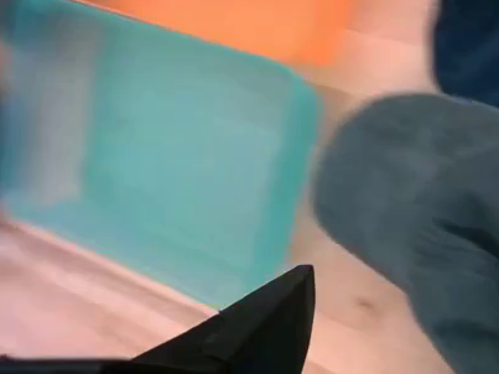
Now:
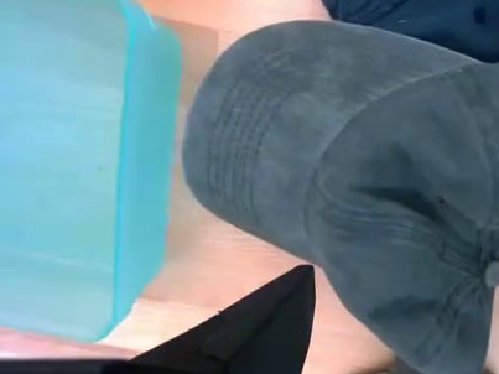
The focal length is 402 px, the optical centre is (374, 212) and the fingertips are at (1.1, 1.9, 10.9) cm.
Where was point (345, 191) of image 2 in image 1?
[428, 220]
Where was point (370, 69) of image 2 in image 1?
[461, 134]
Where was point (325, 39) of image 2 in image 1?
[429, 109]
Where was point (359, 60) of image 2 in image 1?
[454, 126]
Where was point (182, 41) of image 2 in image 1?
[323, 99]
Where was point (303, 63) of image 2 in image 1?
[410, 126]
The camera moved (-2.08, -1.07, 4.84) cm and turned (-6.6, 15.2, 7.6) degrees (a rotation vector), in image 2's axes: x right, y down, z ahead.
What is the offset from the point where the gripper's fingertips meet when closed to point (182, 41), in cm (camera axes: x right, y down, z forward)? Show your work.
Same point in image 1: (323, 99)
Lens distortion: small, but there's too little parallax to triangulate reliably
Depth by eye ≈ 24.3 cm
Right of the camera = (x - centre x) · depth / focal length = (182 - 374) · 24.3 / 402 = -11.6 cm
Down from the camera = (y - centre y) · depth / focal length = (41 - 212) · 24.3 / 402 = -10.3 cm
Offset = (right, down, depth) - fingertips = (-11.6, -10.3, 24.3) - (1.1, 1.9, 10.9) = (-12.7, -12.2, 13.4) cm
Between the fingers? no
